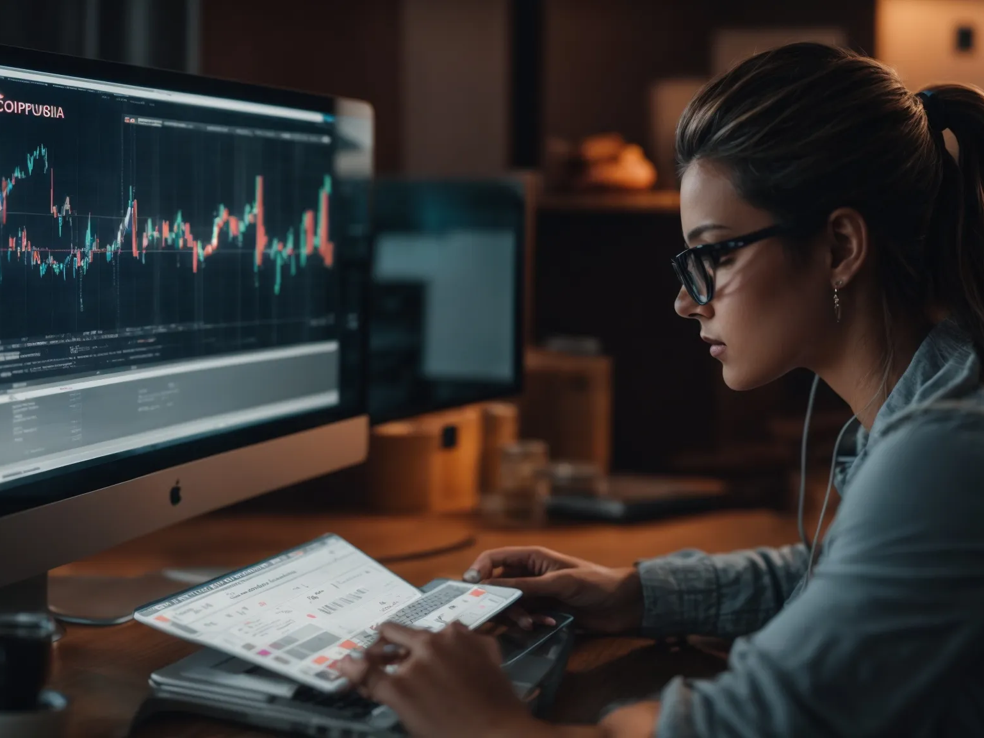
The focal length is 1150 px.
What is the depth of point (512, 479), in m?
1.684
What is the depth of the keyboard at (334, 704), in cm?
85.2
